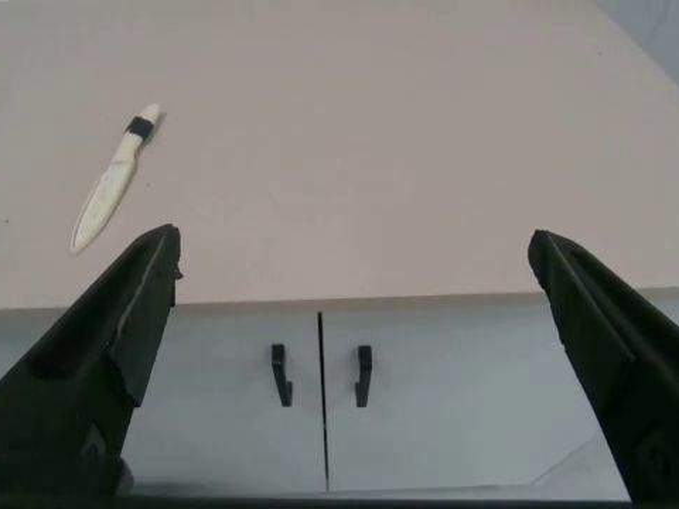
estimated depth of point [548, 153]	50 centimetres
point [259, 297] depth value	38 centimetres
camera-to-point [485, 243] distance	42 centimetres
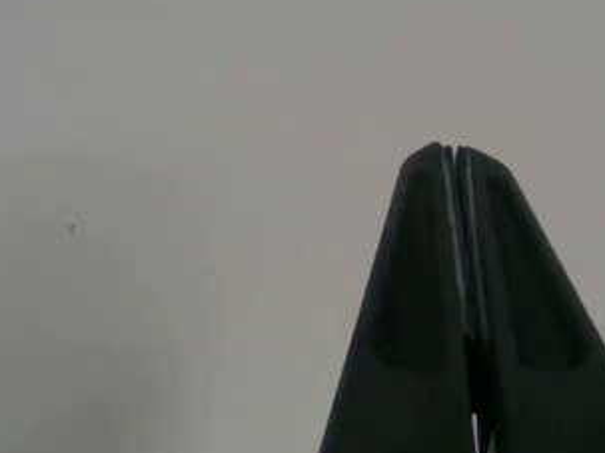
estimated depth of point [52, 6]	49 centimetres
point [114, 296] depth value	35 centimetres
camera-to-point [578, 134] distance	36 centimetres
